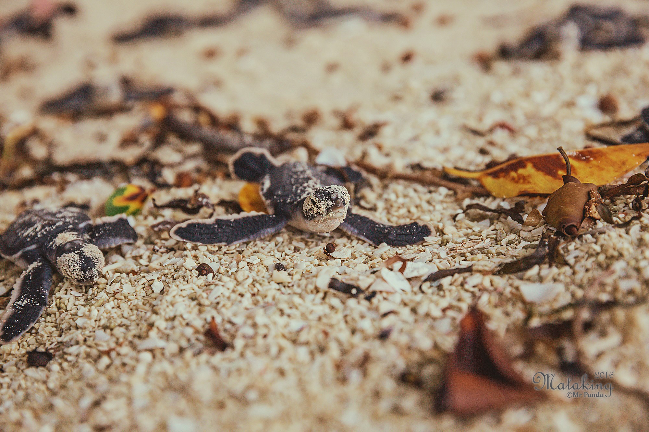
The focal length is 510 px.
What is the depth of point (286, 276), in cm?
15.6
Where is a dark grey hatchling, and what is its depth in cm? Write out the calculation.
Position in the image: (292, 207)
Opposite edges: (171, 228), (430, 230)
Apparent span = sqrt((430 - 171)^2 + (230 - 228)^2) = 259 px
Real span ≈ 8.8 cm
Distance from the camera = focal length * real span / apparent span = 510 * 8.8 / 259 = 17.3 cm
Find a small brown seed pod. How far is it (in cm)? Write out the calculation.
Position in the image: (568, 202)
Opposite edges: (562, 148), (562, 232)
Apparent span = 232 - 148 = 84 px
Real span ≈ 2.5 cm
Distance from the camera = focal length * real span / apparent span = 510 * 2.5 / 84 = 15.2 cm
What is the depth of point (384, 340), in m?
0.132
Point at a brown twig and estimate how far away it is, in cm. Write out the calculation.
Position in the image: (422, 179)
Opposite edges: (355, 163), (488, 193)
Apparent span = sqrt((488 - 355)^2 + (193 - 163)^2) = 136 px
Real span ≈ 5.3 cm
Distance from the camera = focal length * real span / apparent span = 510 * 5.3 / 136 = 19.9 cm
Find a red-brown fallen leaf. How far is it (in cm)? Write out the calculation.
Position in the image: (480, 374)
Opposite edges: (462, 318), (494, 409)
Apparent span = sqrt((494 - 462)^2 + (409 - 318)^2) = 96 px
Real span ≈ 2.2 cm
Distance from the camera = focal length * real span / apparent span = 510 * 2.2 / 96 = 11.7 cm
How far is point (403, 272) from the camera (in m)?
0.153
